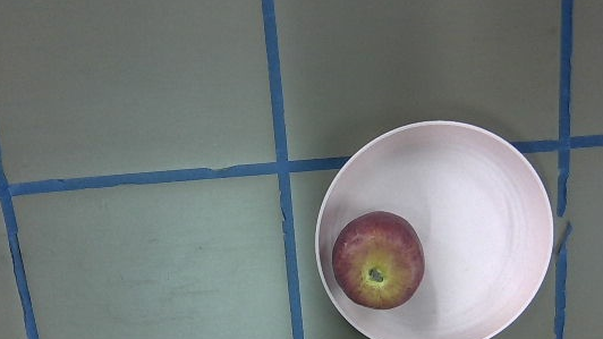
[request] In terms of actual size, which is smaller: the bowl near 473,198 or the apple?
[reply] the apple
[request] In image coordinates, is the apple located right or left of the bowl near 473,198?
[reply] left
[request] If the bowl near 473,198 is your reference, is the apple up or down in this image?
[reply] down
